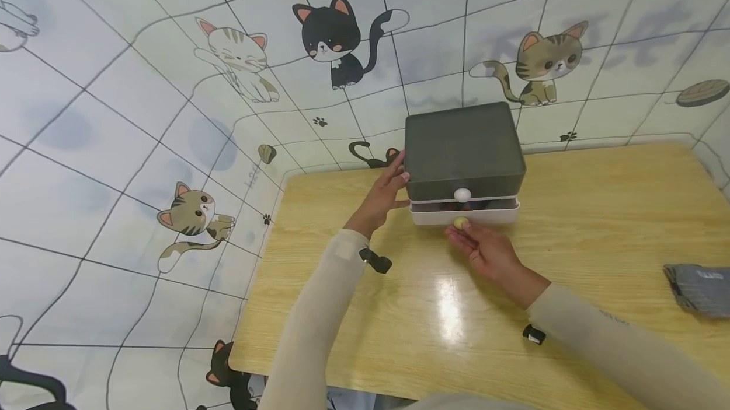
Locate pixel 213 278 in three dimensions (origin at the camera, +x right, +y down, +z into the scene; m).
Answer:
(-0.325, 0.176, 0.590)

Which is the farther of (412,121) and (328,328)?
(412,121)

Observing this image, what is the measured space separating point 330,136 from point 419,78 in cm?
26.1

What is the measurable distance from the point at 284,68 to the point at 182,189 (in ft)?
1.06

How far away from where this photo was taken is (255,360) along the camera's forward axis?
23.86 inches

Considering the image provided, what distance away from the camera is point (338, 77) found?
0.55 meters

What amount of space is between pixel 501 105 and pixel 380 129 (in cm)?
26.2

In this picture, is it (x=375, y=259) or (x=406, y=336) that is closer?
(x=375, y=259)

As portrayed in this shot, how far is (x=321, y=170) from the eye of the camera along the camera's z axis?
2.828 feet

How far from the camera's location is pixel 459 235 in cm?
53.7

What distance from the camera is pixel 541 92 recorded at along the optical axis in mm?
577

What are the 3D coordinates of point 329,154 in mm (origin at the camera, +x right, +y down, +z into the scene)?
(-101, -161, 787)

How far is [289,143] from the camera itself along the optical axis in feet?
2.48

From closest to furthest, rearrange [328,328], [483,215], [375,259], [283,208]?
[328,328], [375,259], [483,215], [283,208]

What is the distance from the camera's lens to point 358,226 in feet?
1.61

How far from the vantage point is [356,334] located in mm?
558

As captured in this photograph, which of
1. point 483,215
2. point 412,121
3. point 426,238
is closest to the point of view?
point 483,215

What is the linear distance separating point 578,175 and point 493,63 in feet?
1.16

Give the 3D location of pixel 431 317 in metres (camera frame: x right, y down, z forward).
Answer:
(0.136, 0.255, 0.563)

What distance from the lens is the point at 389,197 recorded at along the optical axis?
0.48 meters

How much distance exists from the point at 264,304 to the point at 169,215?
317 mm

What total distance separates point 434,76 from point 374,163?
0.32 meters

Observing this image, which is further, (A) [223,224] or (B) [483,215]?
(A) [223,224]
